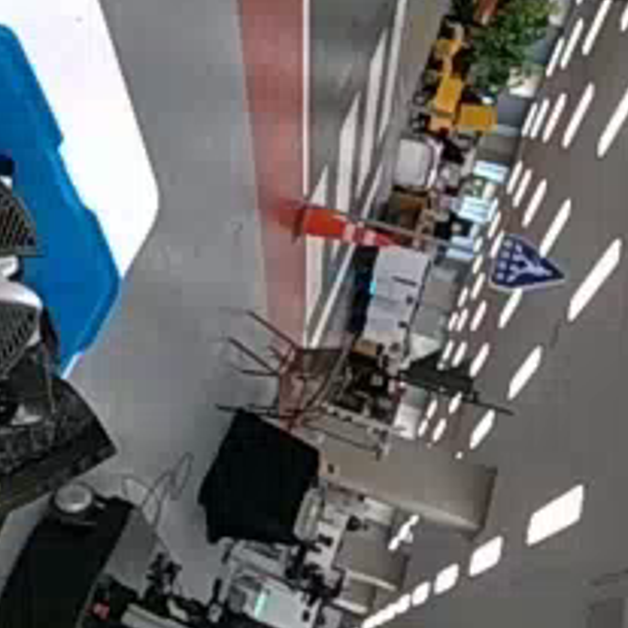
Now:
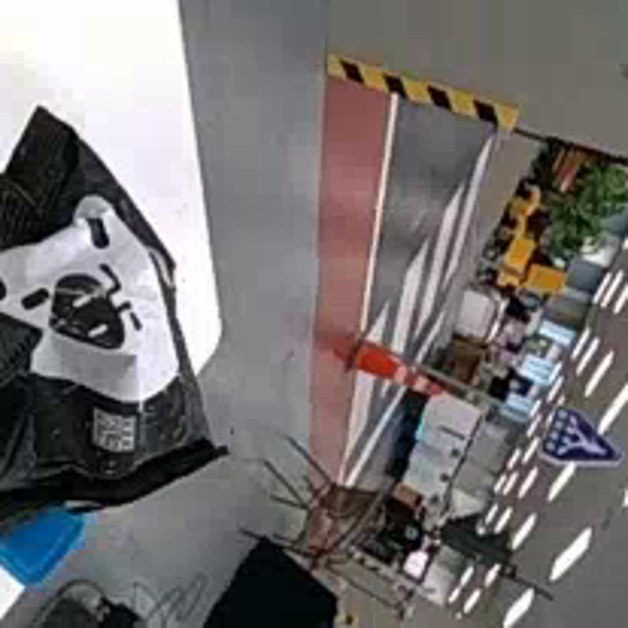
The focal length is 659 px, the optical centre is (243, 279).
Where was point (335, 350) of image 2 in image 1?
[280, 220]
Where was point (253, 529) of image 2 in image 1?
[228, 404]
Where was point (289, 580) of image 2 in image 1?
[273, 445]
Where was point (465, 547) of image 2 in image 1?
[429, 383]
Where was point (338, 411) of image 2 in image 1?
[292, 278]
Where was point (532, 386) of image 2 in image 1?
[472, 226]
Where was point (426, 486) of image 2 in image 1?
[385, 336]
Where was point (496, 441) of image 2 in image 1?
[445, 283]
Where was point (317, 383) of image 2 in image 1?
[267, 255]
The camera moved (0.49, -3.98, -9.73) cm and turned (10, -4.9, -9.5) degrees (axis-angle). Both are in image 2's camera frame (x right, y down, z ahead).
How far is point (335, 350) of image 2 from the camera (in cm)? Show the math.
Match in image 1: (280, 220)
Lens distortion: small
Without the rotation = (280, 220) rotated by (-10, 4.9, 9.5) degrees = (337, 347)
Parallax in y = 347 − 350 = -3 px, too small to triangulate
Estimated depth ≈ 484.9 cm
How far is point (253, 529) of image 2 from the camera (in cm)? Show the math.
Match in image 1: (228, 404)
Lens distortion: small
Without the rotation = (228, 404) rotated by (-10, 4.9, 9.5) degrees = (254, 528)
Parallax in x = 254 − 253 = 1 px, too small to triangulate
Estimated depth ≈ 493.7 cm
